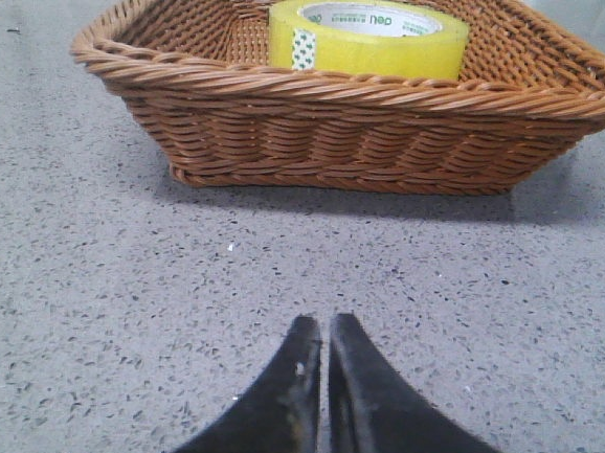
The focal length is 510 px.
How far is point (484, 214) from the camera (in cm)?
25.6
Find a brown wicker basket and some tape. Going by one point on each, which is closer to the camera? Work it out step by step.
Brown wicker basket: at (355, 136), depth ≈ 22.4 cm
Tape: at (367, 38), depth ≈ 25.4 cm
Compare the depths: 22.4 < 25.4
Closer to the camera: brown wicker basket
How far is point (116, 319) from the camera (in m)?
0.179
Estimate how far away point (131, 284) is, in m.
0.194
